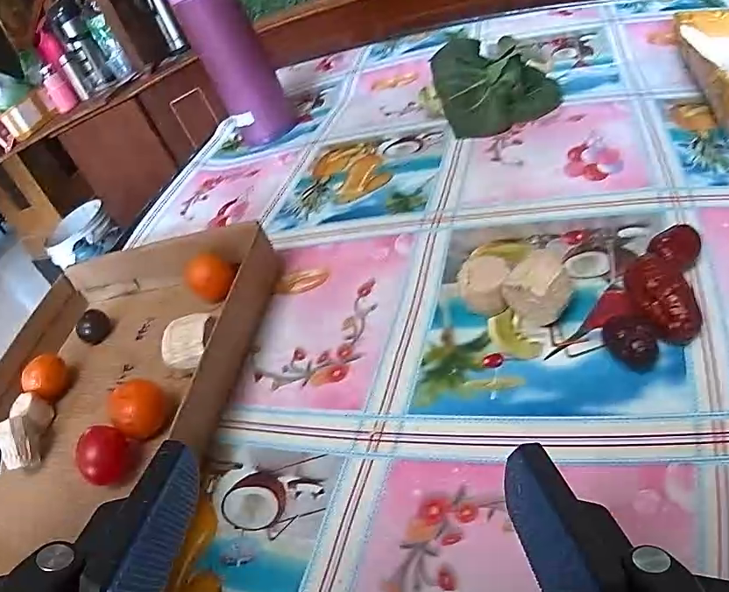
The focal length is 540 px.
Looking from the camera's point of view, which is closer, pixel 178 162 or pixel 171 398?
pixel 171 398

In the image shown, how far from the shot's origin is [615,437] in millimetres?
187

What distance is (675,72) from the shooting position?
1.210 feet

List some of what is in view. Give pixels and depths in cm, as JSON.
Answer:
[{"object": "green leafy vegetable", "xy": [494, 84], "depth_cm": 38.3}, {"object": "brown cardboard tray", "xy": [262, 264], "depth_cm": 32.0}, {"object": "red tomato", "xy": [104, 454], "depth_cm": 24.0}]

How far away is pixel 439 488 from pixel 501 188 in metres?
0.200

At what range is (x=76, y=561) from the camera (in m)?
0.071

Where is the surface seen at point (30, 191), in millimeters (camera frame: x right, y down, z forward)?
(-1373, -440, 1882)

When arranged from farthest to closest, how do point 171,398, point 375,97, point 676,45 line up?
point 375,97 > point 676,45 > point 171,398

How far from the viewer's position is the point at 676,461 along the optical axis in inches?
6.65

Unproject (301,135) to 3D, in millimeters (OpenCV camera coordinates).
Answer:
(-61, -158, 511)

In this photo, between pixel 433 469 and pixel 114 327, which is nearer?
pixel 433 469

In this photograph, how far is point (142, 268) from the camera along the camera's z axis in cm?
37.8

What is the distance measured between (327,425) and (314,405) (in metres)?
0.016

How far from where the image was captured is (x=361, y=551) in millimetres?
190

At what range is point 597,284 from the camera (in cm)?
24.5

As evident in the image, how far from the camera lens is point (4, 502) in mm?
268

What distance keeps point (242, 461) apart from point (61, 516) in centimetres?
11.7

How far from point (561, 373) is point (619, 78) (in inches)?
12.03
